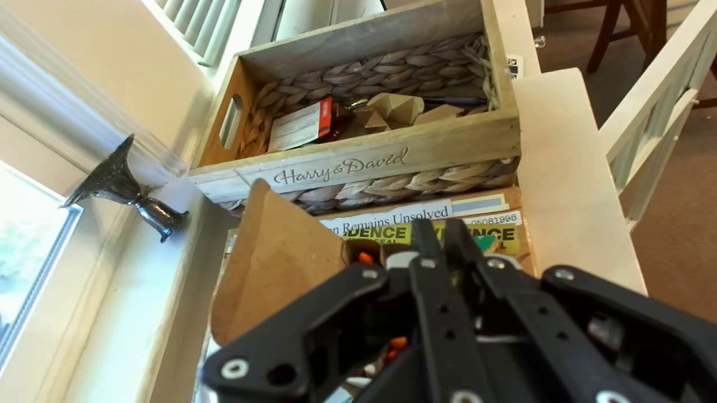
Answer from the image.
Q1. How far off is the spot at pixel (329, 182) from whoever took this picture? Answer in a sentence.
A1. The distance from the camera to the spot at pixel (329, 182) is 37.8 cm.

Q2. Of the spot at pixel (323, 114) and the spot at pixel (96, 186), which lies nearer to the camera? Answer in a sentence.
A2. Checking the spot at pixel (323, 114) against the spot at pixel (96, 186), the one with less depth is the spot at pixel (96, 186).

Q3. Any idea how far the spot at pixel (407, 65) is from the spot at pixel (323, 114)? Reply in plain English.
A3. Straight-line distance, the spot at pixel (407, 65) to the spot at pixel (323, 114): 11.5 cm.

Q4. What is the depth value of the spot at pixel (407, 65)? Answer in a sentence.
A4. The depth at the spot at pixel (407, 65) is 48.3 cm.

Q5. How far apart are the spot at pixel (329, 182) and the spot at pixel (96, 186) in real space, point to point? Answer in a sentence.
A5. Going straight from the spot at pixel (329, 182) to the spot at pixel (96, 186) covers 20.4 cm.

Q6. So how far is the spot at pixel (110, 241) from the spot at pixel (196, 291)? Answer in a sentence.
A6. The spot at pixel (110, 241) and the spot at pixel (196, 291) are 11.2 cm apart.

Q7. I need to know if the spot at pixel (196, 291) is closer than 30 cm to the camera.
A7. No.

